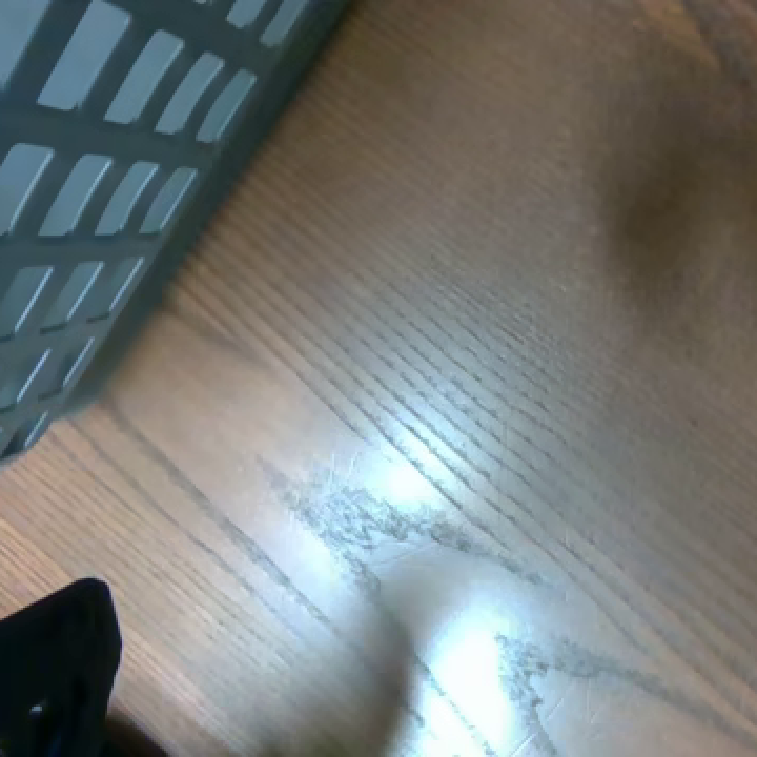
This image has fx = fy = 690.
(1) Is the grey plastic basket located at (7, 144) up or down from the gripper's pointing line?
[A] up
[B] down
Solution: A
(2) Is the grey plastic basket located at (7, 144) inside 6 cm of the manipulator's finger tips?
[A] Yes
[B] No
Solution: B
